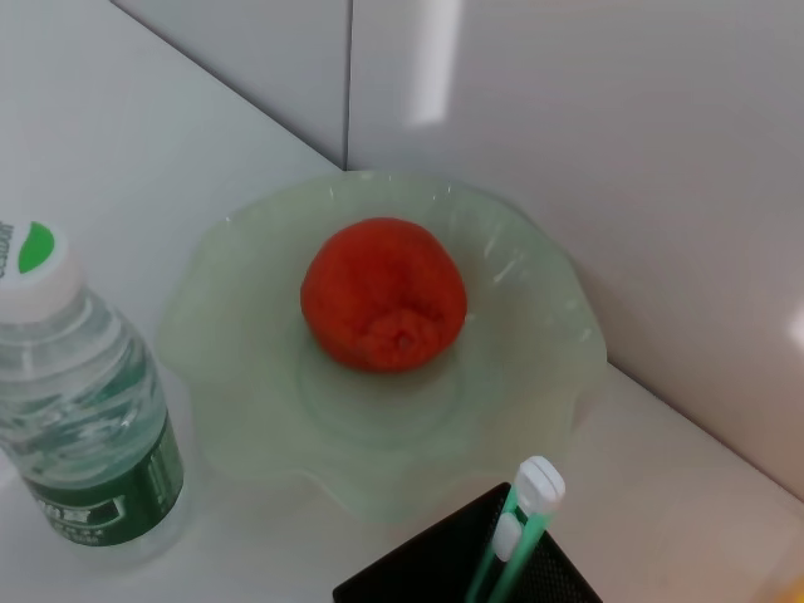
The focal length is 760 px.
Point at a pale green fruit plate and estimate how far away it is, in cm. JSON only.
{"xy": [238, 413], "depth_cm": 39.8}
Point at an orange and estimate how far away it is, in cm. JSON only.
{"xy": [383, 294], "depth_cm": 39.2}
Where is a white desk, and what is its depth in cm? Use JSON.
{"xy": [87, 152], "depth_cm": 52.2}
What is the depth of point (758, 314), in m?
0.36
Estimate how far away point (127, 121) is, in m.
0.55
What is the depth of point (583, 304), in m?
0.43
